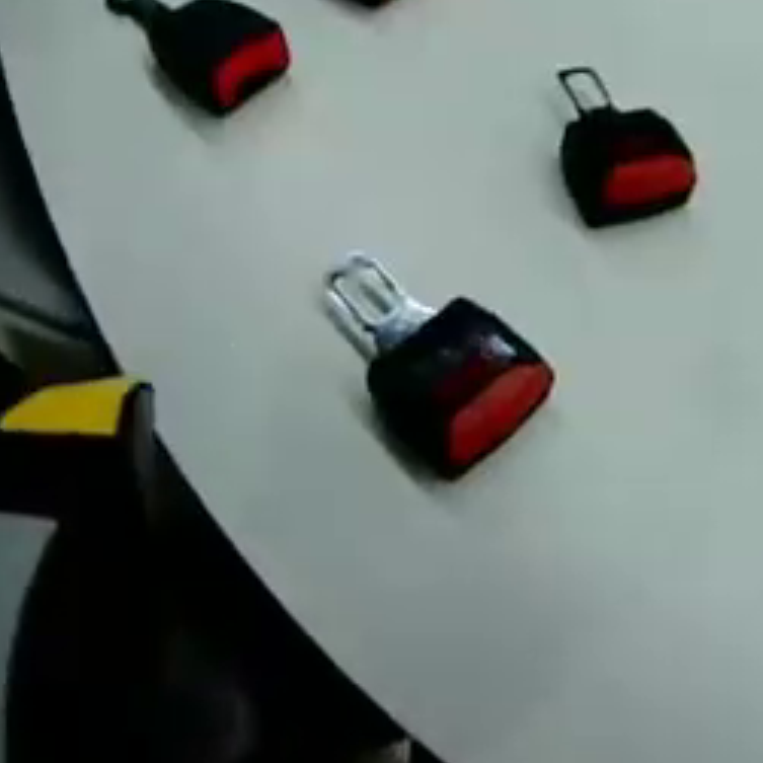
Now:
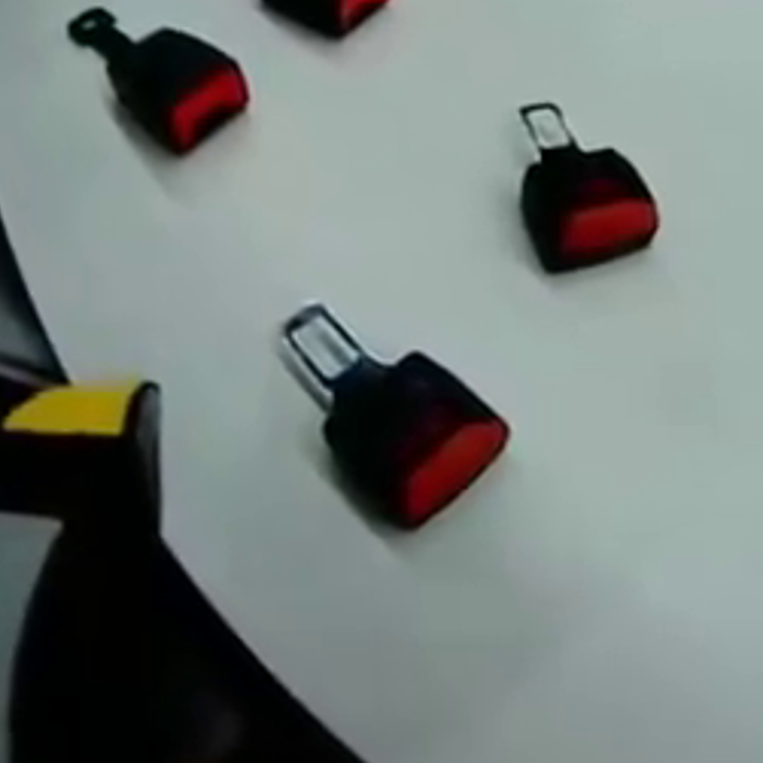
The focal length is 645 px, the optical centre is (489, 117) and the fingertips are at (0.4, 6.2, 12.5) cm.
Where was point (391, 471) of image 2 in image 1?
[434, 418]
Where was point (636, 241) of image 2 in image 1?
[676, 197]
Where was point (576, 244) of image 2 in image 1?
[616, 199]
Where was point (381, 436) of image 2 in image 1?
[424, 383]
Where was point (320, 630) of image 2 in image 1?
[357, 586]
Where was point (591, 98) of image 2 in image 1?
[626, 66]
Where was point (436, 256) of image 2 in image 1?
[478, 211]
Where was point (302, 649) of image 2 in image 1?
[340, 611]
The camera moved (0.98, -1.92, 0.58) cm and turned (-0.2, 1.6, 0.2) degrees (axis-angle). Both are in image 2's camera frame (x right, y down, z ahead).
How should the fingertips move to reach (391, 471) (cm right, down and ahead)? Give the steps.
Match in image 1: (434, 418)
Lens distortion: too large to triangulate
Estimated depth ~ 18.1 cm
Right of the camera ~ -3.1 cm
Down from the camera ~ 11.2 cm
Offset = (right, down, depth) - fingertips = (-3.1, 11.2, 18.1) - (0.4, 6.2, 12.5) = (-3.5, 5.0, 5.6) cm
Is that point where the fingertips would close? no
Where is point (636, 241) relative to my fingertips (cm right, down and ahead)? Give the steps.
Match in image 1: (676, 197)
Lens distortion: small
With the camera's turn undone = (676, 197) rotated by (0.2, -1.6, -0.2) degrees = (657, 193)
Parallax in y = 193 - 241 = -48 px
Pixels from centre = 193 - 117 = 76 px
Depth = (focal length * move down - pixels from centre * move ahead) / parallax = (645 * (-1.92) - 76 * 0.58) / (-48) = (-1238.4 - 44.08) / (-48) = -1282.48 / (-48) = 26.7 cm
Right of the camera ~ 6.3 cm
Down from the camera ~ 5.3 cm
Offset = (right, down, depth) - fingertips = (6.3, 5.3, 26.7) - (0.4, 6.2, 12.5) = (5.9, -0.9, 14.2) cm
Is that point where the fingertips would close? no
